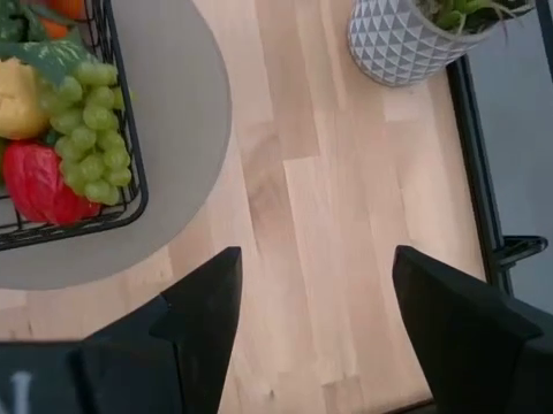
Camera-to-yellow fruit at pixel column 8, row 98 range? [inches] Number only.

10.1

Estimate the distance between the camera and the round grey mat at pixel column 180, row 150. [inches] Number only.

15.2

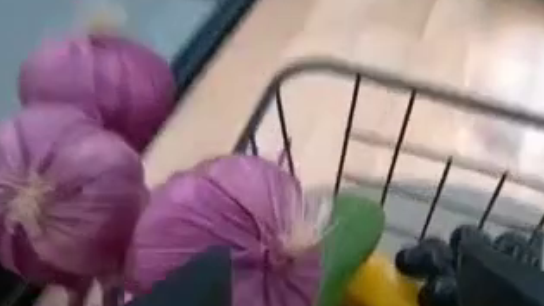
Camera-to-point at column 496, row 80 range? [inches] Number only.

16.7

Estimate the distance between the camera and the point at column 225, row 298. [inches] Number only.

3.7

